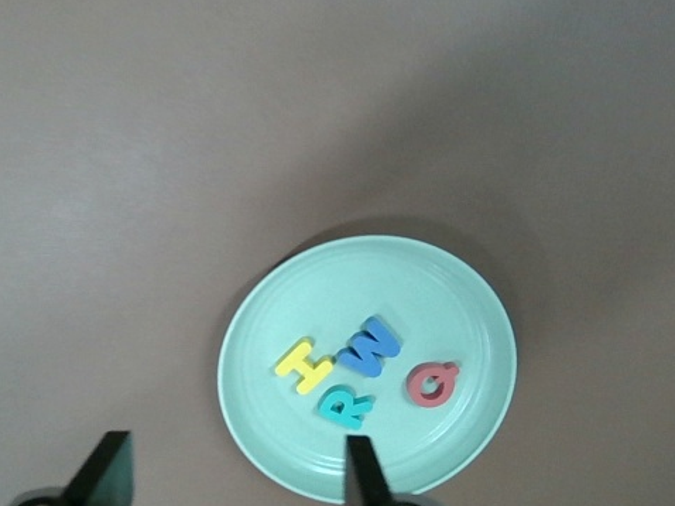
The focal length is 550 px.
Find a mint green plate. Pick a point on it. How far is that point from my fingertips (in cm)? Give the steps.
Where the fingertips would meet: pixel (238, 476), depth ≈ 16.4 cm
Mint green plate: pixel (445, 315), depth ≈ 37.6 cm
Forward = object depth − fingertip depth = 37.6 − 16.4 = 21.2 cm
Right of the fingertips ≈ 12.9 cm
Down from the fingertips ≈ -3.0 cm
Total distance = √(forward² + right² + down²) = √(21.2² + 12.9² + (-3.0)²) = 25.0 cm
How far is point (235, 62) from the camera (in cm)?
33.5
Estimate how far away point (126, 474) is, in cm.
14.9
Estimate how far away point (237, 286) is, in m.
0.374
